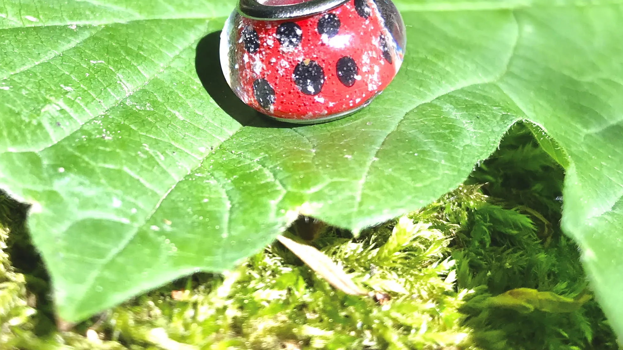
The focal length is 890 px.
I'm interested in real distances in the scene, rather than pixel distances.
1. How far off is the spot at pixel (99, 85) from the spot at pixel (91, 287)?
About 16 mm.
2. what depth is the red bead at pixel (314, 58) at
About 64 mm.
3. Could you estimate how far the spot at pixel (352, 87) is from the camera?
About 64 mm.
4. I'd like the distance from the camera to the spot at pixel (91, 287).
About 51 mm.
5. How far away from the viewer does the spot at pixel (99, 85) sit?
About 63 mm.
